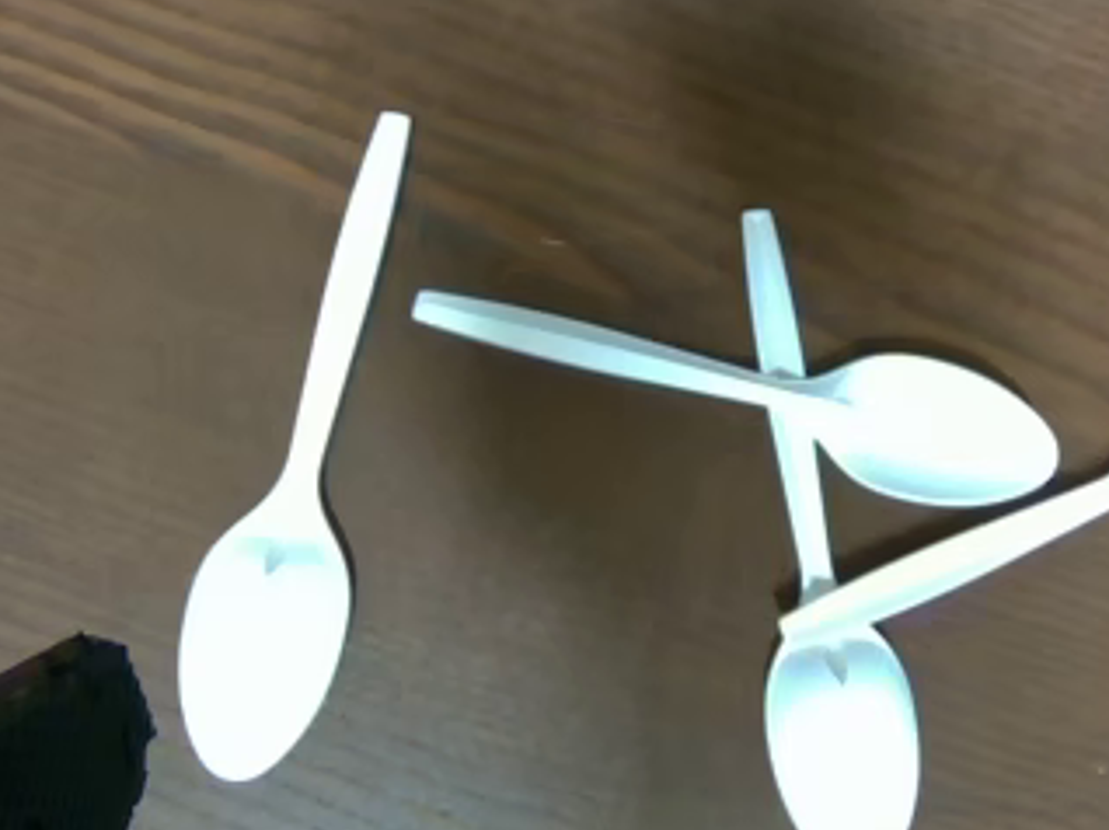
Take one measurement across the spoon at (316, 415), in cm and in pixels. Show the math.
Actual size ~ 17.1 cm
Opposite edges: (225, 779), (392, 113)
Size in the image = sqrt((392 - 225)**2 + (779 - 113)**2) = 687 px
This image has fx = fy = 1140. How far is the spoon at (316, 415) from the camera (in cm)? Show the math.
Depth = focal length * actual size / size in the image = 1140 * 17.1 / 687 = 28.4 cm
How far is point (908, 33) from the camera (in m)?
0.337
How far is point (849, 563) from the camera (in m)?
0.290
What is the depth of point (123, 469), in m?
0.277
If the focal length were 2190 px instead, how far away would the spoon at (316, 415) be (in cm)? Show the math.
Depth = focal length * actual size / size in the image = 2190 * 17.1 / 687 = 54.5 cm
